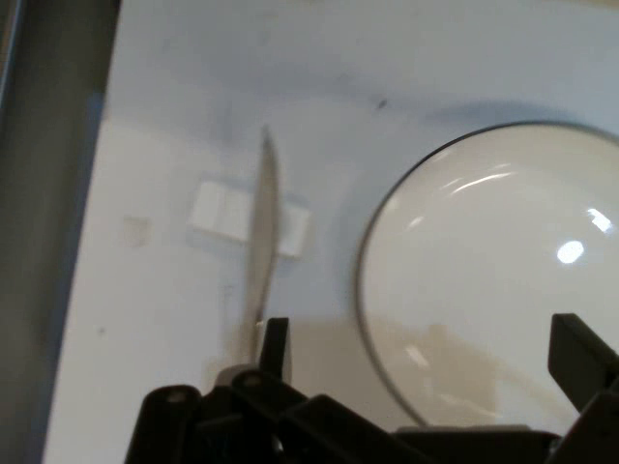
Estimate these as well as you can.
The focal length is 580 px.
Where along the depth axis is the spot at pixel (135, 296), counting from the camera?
roughly 39 cm
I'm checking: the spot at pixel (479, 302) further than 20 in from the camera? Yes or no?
no
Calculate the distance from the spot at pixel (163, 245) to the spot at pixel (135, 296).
roughly 4 cm
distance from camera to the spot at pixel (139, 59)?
roughly 40 cm
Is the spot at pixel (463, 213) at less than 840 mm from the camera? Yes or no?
yes
